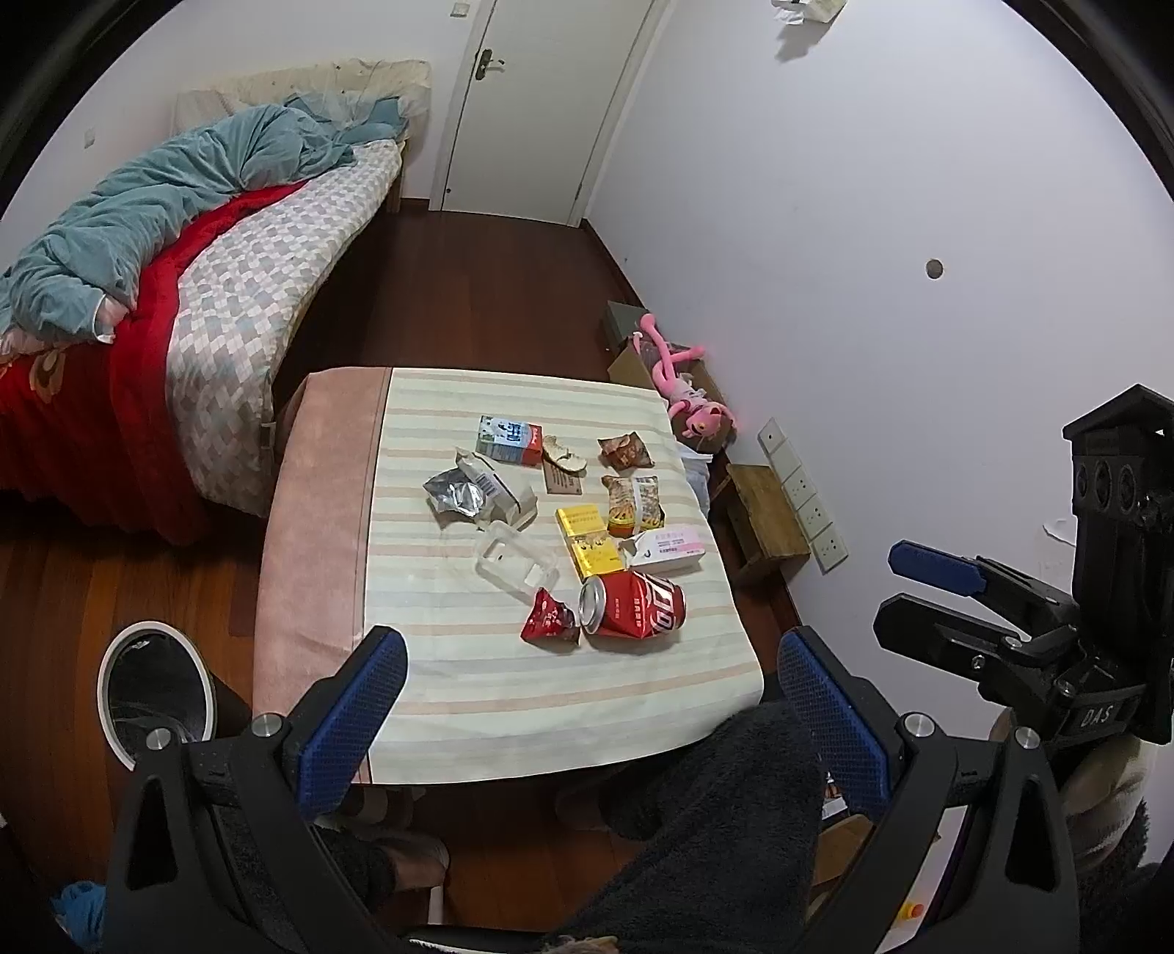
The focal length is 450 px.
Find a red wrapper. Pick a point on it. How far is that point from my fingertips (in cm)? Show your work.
Where the fingertips would meet: pixel (590, 615), depth ≈ 13.1 cm
Red wrapper: pixel (552, 621), depth ≈ 45.1 cm
Forward = object depth − fingertip depth = 45.1 − 13.1 = 32.0 cm
Right of the fingertips ≈ -4.0 cm
Down from the fingertips ≈ 9.2 cm
Total distance = √(forward² + right² + down²) = √(32.0² + (-4.0)² + 9.2²) = 33.5 cm
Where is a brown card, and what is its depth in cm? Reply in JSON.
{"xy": [560, 481], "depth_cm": 60.6}
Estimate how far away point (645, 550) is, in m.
0.539
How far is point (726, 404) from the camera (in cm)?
133.6
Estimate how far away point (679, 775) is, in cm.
44.2
